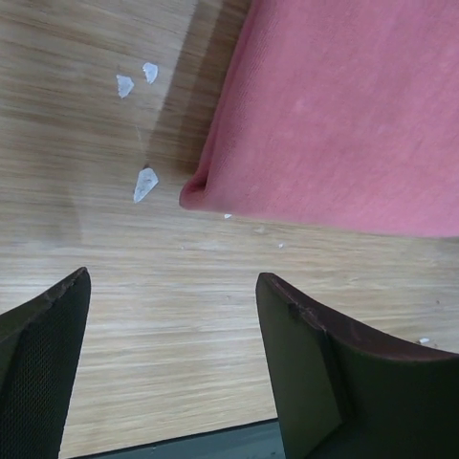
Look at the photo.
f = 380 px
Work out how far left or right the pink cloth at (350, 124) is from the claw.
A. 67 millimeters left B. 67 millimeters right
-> B
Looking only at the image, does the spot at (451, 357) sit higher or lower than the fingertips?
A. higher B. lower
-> B
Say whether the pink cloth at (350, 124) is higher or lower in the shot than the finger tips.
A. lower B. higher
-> B
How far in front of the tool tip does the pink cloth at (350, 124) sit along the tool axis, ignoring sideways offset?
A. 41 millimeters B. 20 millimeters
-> A
